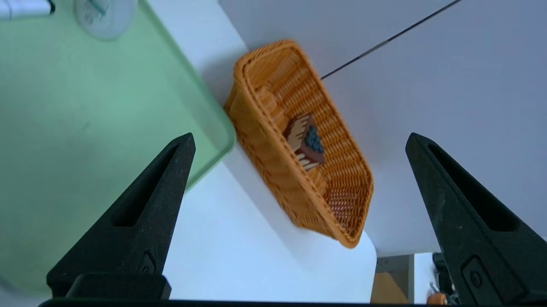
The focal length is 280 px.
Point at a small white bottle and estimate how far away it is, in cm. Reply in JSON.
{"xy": [103, 15], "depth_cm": 26.3}
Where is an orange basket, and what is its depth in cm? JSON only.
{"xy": [285, 81], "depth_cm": 47.6}
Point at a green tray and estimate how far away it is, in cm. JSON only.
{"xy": [103, 98], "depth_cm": 27.4}
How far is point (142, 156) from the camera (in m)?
0.284
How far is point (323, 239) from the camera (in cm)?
48.1
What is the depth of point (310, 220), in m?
0.393
